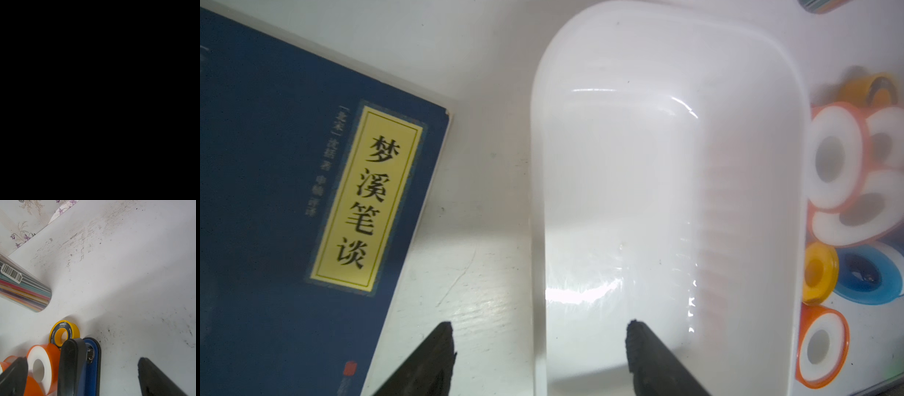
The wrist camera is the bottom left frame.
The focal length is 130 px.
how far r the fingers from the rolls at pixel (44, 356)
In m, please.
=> 0.133
